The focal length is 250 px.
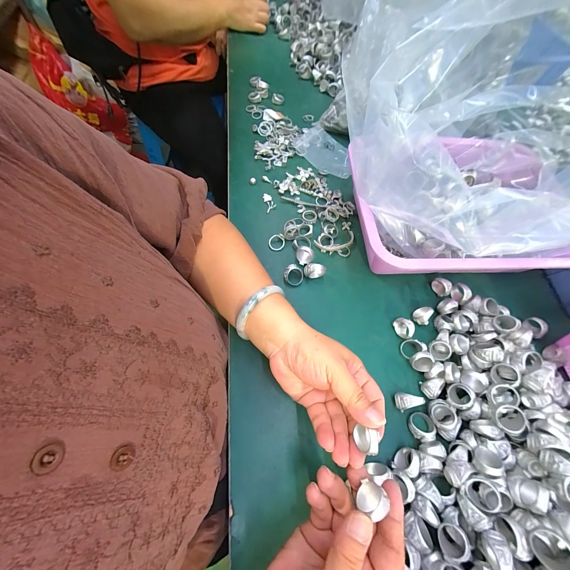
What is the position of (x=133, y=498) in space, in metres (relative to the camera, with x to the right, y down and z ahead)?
(-0.091, 0.128, 0.147)

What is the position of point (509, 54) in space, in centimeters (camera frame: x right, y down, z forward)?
(37.7, -38.7, 41.2)

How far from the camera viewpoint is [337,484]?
189 millimetres

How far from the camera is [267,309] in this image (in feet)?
0.808

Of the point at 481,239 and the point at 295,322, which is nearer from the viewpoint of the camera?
the point at 295,322

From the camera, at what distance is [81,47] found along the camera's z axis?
1.967 feet

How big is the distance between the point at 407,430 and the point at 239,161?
0.454 m

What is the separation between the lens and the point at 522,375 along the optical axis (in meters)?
0.263

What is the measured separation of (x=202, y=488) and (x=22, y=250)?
197mm

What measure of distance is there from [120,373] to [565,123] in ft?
2.940

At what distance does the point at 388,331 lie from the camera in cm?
32.3

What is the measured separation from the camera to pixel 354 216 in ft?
1.295

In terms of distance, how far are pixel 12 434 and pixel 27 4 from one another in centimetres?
144.8

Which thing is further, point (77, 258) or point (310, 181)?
point (310, 181)

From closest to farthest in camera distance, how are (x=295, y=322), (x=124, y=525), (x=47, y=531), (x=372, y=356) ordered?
(x=47, y=531) < (x=124, y=525) < (x=295, y=322) < (x=372, y=356)

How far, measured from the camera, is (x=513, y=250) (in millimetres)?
305

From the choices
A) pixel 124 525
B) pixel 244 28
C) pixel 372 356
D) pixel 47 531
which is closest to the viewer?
pixel 47 531

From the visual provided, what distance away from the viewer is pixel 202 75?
0.712 m

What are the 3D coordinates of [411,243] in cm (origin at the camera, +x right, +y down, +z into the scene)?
(16.8, -5.5, 32.4)

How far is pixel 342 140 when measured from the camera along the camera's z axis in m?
0.460

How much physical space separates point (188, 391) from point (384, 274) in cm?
29.6

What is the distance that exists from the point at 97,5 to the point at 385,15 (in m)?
0.614

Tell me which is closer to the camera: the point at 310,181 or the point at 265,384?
the point at 265,384
